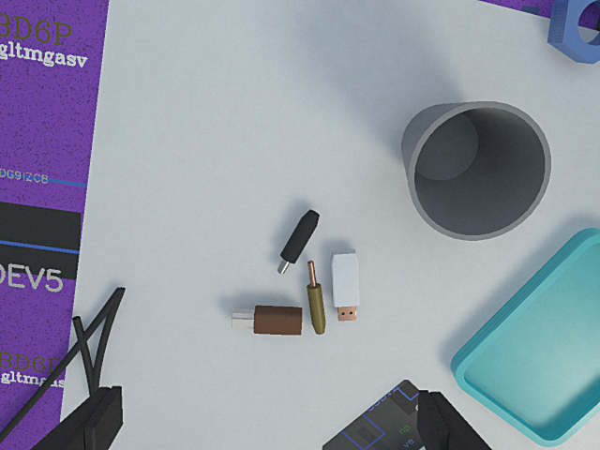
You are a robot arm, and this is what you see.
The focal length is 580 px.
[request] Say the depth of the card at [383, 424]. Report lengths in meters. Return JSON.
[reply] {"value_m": 0.426}
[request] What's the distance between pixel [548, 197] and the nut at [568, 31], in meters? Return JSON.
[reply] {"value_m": 0.105}
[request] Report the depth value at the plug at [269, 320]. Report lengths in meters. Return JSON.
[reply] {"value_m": 0.382}
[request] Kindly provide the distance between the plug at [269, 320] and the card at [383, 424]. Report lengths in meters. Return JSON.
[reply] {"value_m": 0.126}
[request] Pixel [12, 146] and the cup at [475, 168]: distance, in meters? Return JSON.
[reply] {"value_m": 0.285}
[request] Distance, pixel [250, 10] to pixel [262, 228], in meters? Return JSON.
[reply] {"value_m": 0.133}
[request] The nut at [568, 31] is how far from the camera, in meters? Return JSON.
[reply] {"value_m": 0.320}
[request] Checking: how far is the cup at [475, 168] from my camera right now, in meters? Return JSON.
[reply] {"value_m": 0.353}
